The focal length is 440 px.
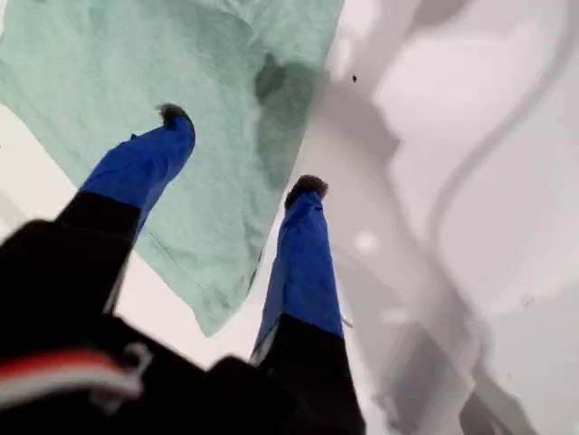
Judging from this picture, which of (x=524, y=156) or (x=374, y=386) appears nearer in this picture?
(x=524, y=156)

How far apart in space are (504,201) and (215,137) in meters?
0.158

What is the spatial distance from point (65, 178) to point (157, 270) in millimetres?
103

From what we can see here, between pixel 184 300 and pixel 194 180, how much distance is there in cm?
10.3

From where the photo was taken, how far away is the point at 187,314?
34.4 centimetres

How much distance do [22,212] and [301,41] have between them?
0.311 metres

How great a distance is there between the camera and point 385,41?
0.199 meters

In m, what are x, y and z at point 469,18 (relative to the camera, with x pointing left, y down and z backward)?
(-0.074, -0.081, -0.182)

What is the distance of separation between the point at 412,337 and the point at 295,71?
0.167 meters

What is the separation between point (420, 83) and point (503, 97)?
0.035 meters

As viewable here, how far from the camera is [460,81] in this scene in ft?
0.629

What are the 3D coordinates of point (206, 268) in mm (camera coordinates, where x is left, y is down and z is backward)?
(57, 36, -314)

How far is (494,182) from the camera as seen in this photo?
0.202 meters

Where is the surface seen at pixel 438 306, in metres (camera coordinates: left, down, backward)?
(-0.085, 0.050, -0.249)

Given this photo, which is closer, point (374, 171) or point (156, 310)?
point (374, 171)

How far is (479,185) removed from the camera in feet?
0.675

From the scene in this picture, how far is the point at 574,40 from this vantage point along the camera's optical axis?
0.170 meters

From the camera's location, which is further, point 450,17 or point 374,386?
point 374,386

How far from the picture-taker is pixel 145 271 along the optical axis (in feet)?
1.141

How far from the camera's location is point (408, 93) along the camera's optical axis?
0.204 m

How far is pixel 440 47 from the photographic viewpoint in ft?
0.625
